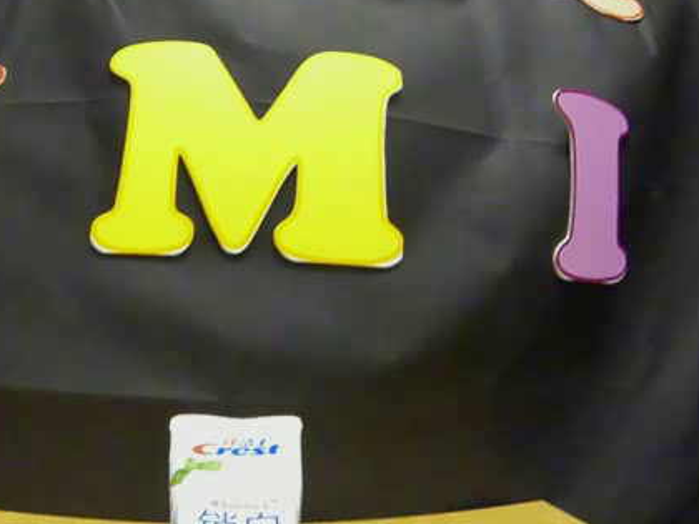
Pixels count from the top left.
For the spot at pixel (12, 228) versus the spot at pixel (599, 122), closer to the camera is the spot at pixel (12, 228).
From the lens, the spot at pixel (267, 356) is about 538 mm away.
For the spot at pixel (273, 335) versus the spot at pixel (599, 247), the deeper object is the spot at pixel (599, 247).
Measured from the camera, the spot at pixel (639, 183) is 687 mm away.
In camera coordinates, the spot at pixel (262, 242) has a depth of 557 mm.
